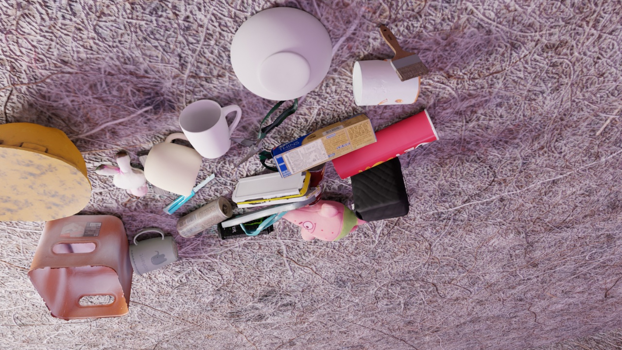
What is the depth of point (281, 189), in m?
0.933
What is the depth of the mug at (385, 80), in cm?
81.0
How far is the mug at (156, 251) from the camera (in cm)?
113.3
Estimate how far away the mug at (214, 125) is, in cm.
84.9
